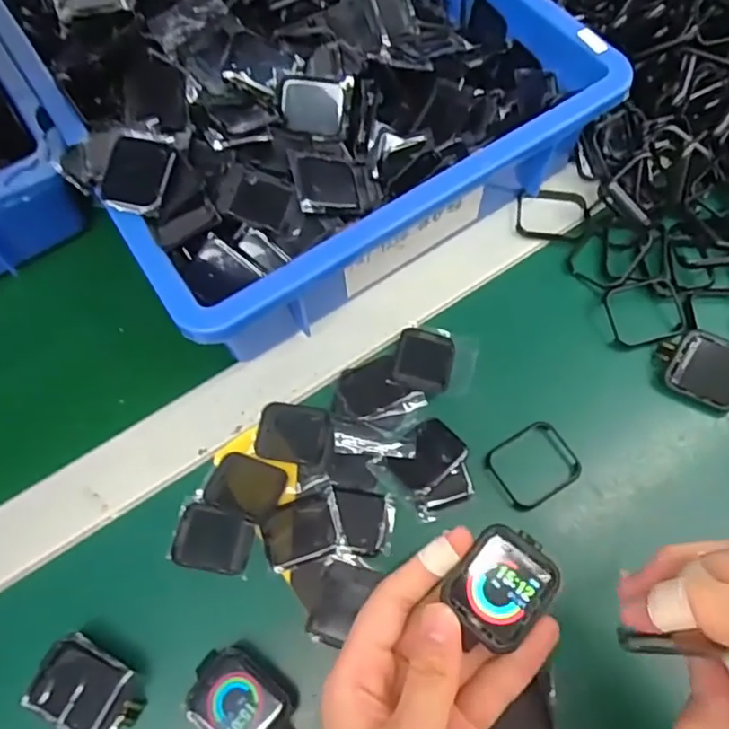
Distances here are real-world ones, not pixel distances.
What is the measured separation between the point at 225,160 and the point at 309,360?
0.12m

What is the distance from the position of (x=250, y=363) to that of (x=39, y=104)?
192 mm

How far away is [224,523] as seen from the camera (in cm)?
31.3

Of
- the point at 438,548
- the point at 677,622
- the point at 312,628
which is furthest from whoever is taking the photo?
the point at 312,628

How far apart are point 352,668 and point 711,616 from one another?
12.9 cm

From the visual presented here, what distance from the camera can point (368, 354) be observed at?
352 mm

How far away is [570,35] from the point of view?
13.71 inches

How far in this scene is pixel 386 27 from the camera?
376mm

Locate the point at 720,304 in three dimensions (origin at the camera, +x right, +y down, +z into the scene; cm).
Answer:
(21.8, -3.7, 36.4)

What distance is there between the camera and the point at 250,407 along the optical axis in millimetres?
342

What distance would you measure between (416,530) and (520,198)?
0.22m

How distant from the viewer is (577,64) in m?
0.35

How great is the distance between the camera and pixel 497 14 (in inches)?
15.09

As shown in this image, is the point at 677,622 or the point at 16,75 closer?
the point at 677,622

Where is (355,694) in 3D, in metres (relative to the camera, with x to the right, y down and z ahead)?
(-0.004, 0.125, 0.226)

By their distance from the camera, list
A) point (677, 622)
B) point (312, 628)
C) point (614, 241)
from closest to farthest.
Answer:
point (677, 622)
point (312, 628)
point (614, 241)

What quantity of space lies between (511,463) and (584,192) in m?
0.19

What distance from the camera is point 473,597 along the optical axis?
242 mm

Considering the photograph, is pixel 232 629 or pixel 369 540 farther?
pixel 232 629

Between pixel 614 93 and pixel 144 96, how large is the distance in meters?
0.26

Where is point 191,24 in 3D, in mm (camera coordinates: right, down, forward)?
(-94, -186, 325)

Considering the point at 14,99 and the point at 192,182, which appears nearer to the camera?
the point at 192,182

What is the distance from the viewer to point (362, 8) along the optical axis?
0.37m
